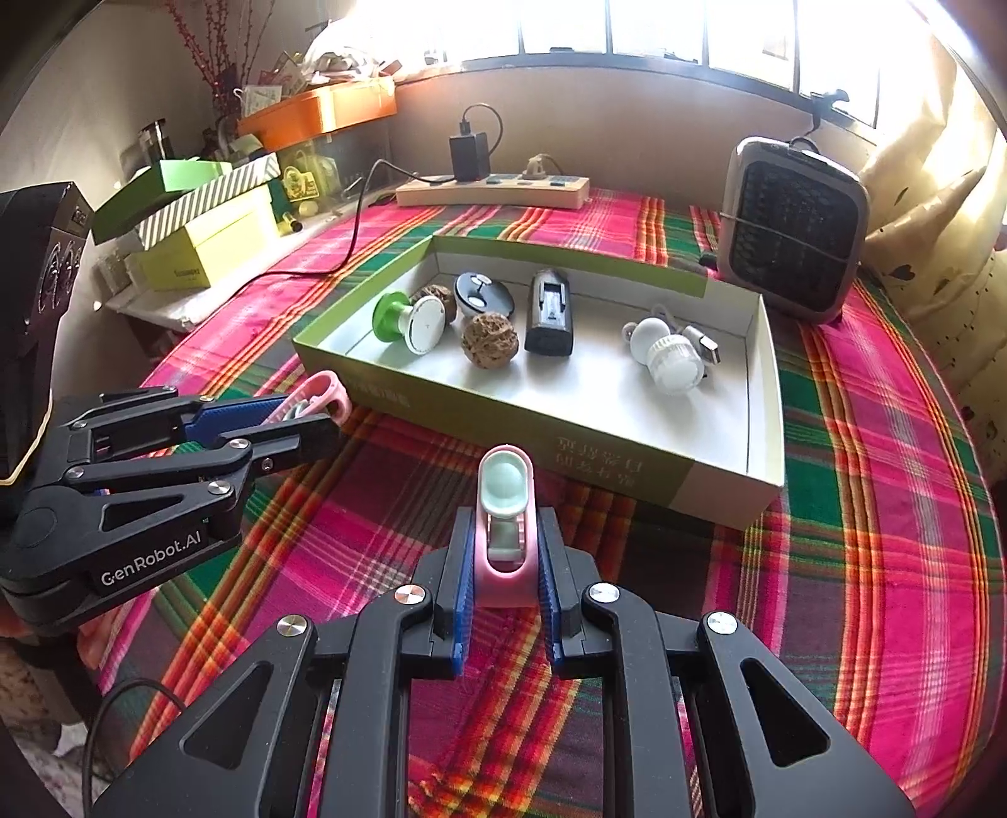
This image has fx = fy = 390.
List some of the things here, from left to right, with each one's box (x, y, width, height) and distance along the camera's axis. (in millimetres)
yellow box: [136, 186, 143, 105]; 353 mm
green and white box: [294, 236, 490, 293]; 163 mm
green and white knob: [372, 291, 74, 64]; 209 mm
white power strip: [397, 174, 193, 36]; 386 mm
brown walnut: [411, 284, 47, 39]; 229 mm
black power adapter: [449, 120, 41, 62]; 402 mm
black round object: [454, 272, 61, 47]; 229 mm
brown walnut: [461, 312, 58, 57]; 191 mm
black electronic device: [524, 268, 50, 89]; 201 mm

